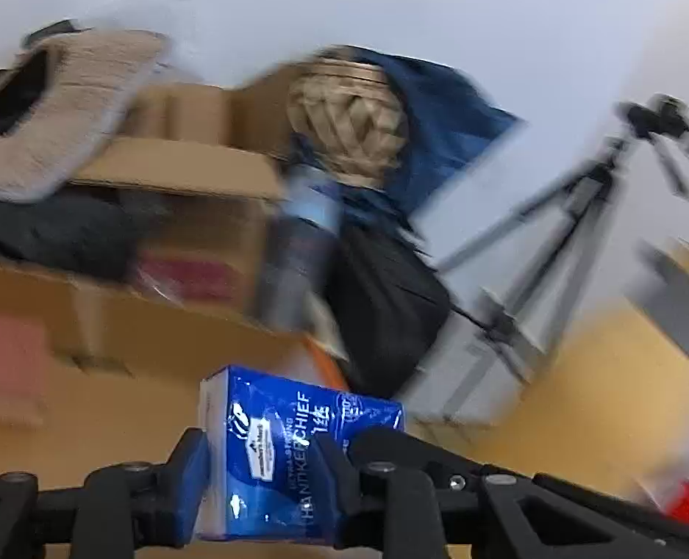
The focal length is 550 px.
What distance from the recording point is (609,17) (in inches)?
43.06

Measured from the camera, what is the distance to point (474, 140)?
888 millimetres

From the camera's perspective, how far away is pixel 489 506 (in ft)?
0.296

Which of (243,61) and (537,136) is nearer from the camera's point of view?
(243,61)

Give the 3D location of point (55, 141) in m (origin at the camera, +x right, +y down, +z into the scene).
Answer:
(-0.243, -0.123, 0.414)

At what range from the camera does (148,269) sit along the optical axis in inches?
20.47

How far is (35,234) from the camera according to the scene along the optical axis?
0.346m

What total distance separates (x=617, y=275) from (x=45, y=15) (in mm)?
1415

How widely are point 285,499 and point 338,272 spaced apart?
46.2 cm

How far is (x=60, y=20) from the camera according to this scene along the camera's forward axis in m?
0.672

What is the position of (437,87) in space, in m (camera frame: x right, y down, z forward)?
(0.157, -0.311, 0.849)

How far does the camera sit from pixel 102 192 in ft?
1.332

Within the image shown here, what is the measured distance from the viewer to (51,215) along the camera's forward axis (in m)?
0.359

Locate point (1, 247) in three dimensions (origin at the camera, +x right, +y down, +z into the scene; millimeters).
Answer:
(-239, -25, 332)

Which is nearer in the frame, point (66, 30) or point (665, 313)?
point (665, 313)

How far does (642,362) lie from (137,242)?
1.262 feet

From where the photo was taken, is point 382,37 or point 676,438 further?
point 382,37

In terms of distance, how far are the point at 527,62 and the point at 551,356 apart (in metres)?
0.879

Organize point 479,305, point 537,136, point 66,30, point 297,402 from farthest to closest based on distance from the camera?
1. point 479,305
2. point 537,136
3. point 66,30
4. point 297,402

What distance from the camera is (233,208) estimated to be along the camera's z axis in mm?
550

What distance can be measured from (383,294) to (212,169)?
0.712ft

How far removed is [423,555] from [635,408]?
13.49 inches

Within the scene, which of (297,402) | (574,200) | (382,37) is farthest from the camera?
(574,200)
